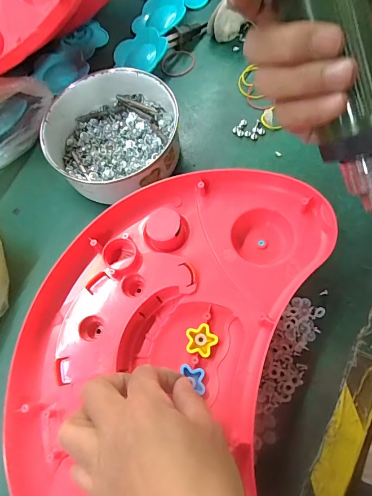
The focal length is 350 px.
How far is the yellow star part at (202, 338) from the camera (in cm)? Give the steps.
Opposite edges: (203, 322), (203, 358)
True size ≈ 3.0 cm
Size in the image = 358 − 322 = 36 px
Distance from the camera = focal length × true size / size in the image = 350 × 3.0 / 36 = 29.2 cm
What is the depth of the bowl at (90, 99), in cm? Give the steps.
Opposite edges: (39, 136), (179, 136)
True size ≈ 15.0 cm
Size in the image = 179 − 39 = 140 px
Distance from the camera = focal length × true size / size in the image = 350 × 15.0 / 140 = 37.5 cm
